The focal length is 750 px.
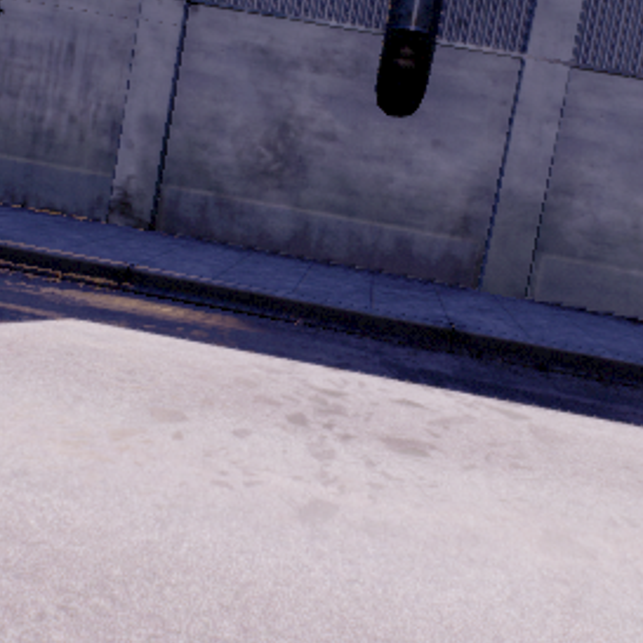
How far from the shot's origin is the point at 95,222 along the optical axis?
15739 mm

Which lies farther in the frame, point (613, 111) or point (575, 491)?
point (613, 111)

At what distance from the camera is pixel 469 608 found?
474cm

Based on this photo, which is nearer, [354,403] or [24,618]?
[24,618]

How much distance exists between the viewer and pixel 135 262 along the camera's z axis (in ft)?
39.8

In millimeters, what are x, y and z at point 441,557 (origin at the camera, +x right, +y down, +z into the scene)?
(805, 1517, 5275)

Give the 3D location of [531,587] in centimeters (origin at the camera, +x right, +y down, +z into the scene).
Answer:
(135, 165, 509)

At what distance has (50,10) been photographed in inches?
604

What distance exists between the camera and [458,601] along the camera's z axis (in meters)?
4.79

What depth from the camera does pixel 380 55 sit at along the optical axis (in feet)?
45.1

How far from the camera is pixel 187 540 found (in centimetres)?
492

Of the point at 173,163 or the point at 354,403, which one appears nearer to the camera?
the point at 354,403

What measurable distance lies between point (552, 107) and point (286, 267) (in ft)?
20.7

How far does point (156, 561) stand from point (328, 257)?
1174 cm

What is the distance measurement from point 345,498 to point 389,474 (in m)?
0.69

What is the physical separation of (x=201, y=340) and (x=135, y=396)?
2301mm

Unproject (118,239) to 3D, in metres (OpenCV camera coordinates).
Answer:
(-3.79, -1.62, 14.16)

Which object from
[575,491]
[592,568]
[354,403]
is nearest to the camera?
[592,568]

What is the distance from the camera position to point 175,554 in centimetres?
475

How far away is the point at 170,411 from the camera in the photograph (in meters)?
6.96

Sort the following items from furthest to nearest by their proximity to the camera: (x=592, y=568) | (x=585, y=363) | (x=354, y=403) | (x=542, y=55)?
(x=542, y=55)
(x=585, y=363)
(x=354, y=403)
(x=592, y=568)

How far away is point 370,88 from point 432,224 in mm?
3138

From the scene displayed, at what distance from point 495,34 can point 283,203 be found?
564 centimetres
